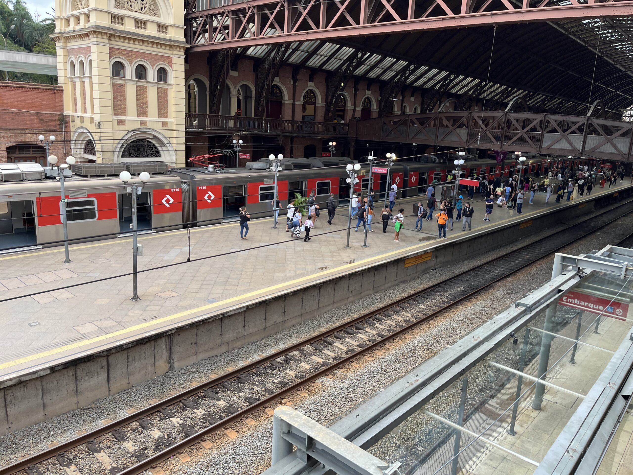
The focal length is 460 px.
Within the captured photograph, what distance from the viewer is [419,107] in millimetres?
45906

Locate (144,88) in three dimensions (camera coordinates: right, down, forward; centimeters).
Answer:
(-905, -782, 2417)

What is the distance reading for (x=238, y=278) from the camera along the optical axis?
14.8 metres

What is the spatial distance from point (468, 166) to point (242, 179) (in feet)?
71.1

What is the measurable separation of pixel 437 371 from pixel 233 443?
578 centimetres

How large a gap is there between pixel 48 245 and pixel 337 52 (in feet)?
79.3

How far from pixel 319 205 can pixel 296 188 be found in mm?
2309

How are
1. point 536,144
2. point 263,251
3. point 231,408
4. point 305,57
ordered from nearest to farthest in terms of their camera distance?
1. point 231,408
2. point 263,251
3. point 536,144
4. point 305,57

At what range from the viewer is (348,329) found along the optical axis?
13.9 metres

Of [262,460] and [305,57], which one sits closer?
[262,460]

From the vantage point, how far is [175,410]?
9656 mm

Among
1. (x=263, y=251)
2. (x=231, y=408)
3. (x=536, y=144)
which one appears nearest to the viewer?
(x=231, y=408)

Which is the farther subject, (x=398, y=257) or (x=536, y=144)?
(x=536, y=144)

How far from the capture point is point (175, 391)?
414 inches

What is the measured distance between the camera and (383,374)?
11.5m

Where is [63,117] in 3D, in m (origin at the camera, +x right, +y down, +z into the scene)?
(-13.91, -6.60, 25.38)

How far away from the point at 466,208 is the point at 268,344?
14.2 m

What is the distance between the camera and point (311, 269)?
1609cm

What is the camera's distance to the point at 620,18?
80.2 ft

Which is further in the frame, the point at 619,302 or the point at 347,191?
the point at 347,191

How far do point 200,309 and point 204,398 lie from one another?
8.88ft

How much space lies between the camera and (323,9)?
66.8 feet

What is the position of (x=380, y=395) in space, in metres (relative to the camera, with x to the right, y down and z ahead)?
(0.55, 1.35, 3.96)
